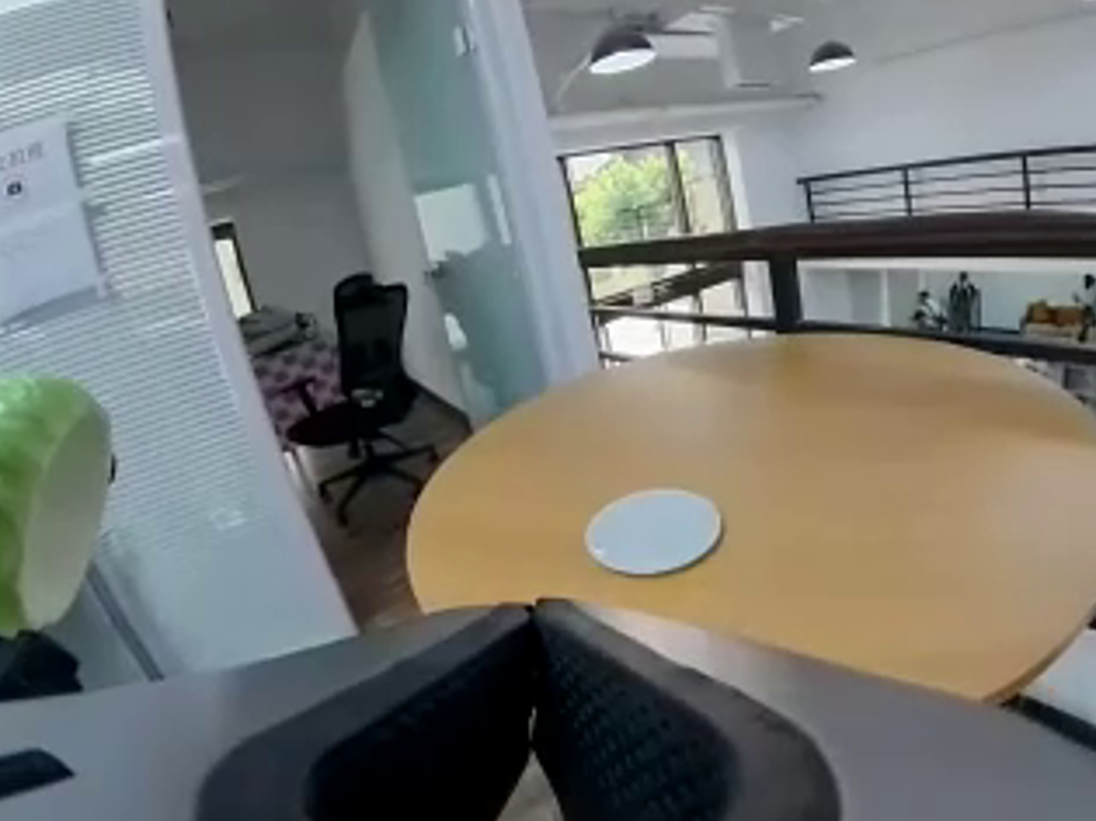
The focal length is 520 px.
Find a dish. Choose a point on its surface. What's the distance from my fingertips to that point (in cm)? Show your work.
Where the fingertips would meet: at (513, 587), depth ≈ 10.7 cm
Dish: at (648, 530), depth ≈ 57.5 cm
Forward = object depth − fingertip depth = 57.5 − 10.7 = 46.8 cm
Right of the fingertips ≈ 12.5 cm
Down from the fingertips ≈ 16.5 cm
Straight-line distance = √(forward² + right² + down²) = √(46.8² + 12.5² + 16.5²) = 51.2 cm
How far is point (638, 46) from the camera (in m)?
3.63
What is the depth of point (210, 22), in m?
3.30
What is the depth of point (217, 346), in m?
1.26
